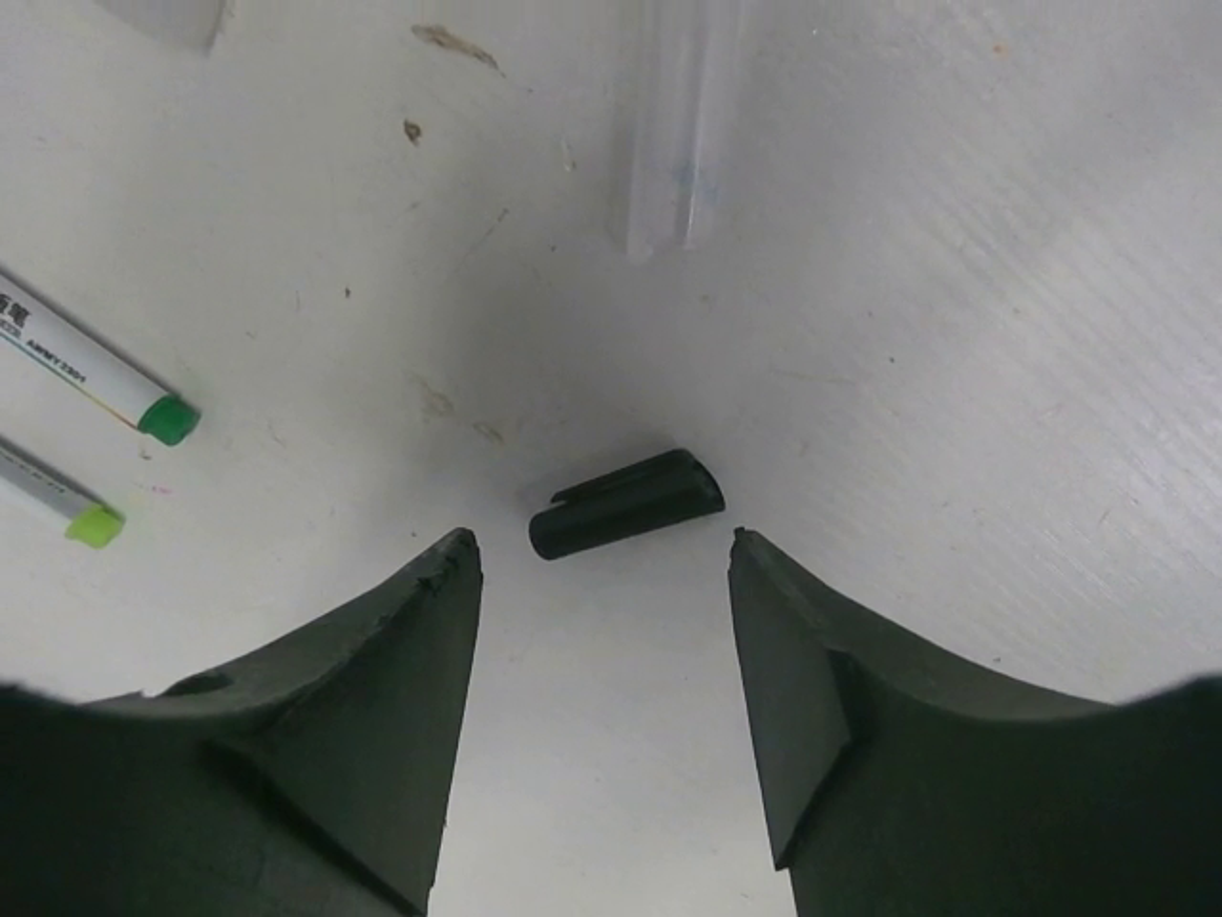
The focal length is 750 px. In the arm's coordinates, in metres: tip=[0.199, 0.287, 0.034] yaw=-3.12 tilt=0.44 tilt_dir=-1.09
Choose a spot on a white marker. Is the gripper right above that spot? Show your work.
White marker: at (58, 344)
Where the gripper would land: (614, 531)
Error right in the image ≈ -0.123 m
Error up in the image ≈ 0.034 m
Image right, in the arm's axes = (cos(yaw), sin(yaw)) = (cos(-3.12), sin(-3.12)) = (-1.000, -0.022)
Image up, in the arm's axes = (-sin(yaw), cos(yaw)) = (0.022, -1.000)
Move = error right · image right + error up · image up = -0.123 · (-1.000, -0.022) + 0.034 · (0.022, -1.000) = (0.124, -0.031) m
Goal = tip + move = (0.199, 0.287) + (0.124, -0.031) = (0.323, 0.256) m
Length of the move = √(0.124² + (-0.031)²) = 0.128 m
Lined up (within 0.02 m)? 0.128 ≥ 0.02, so no
